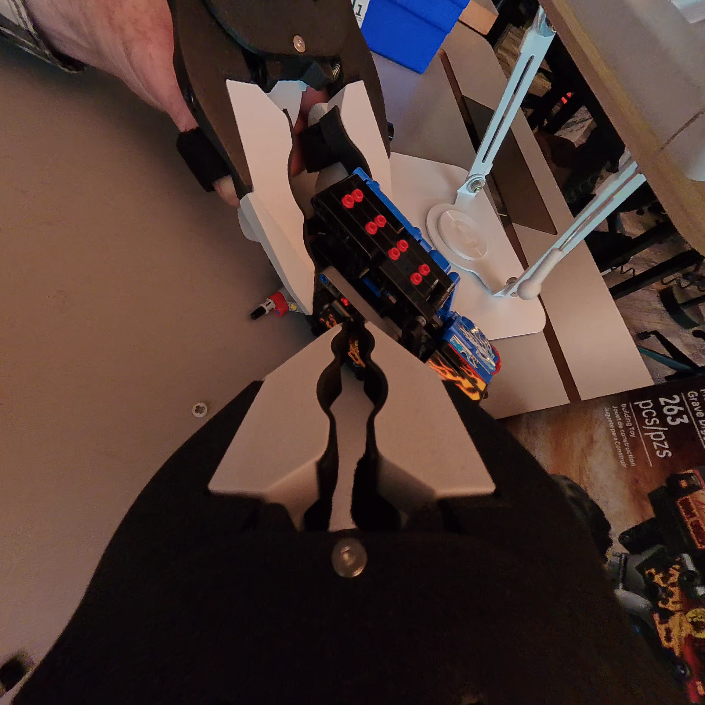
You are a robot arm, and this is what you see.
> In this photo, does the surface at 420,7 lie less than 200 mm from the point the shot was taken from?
Nope.
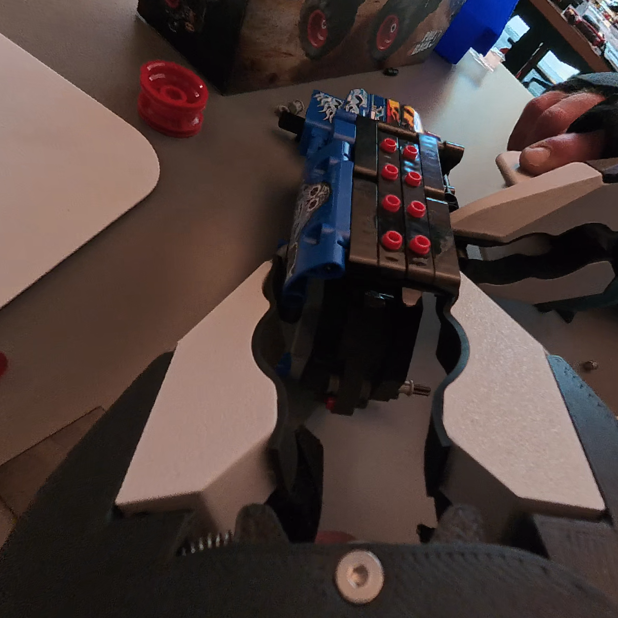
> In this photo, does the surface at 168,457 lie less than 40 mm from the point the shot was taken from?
Nope.
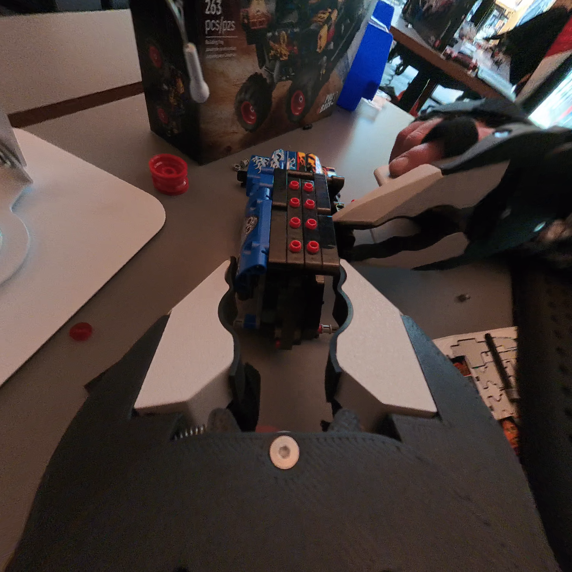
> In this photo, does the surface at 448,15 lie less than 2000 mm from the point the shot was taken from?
Yep.
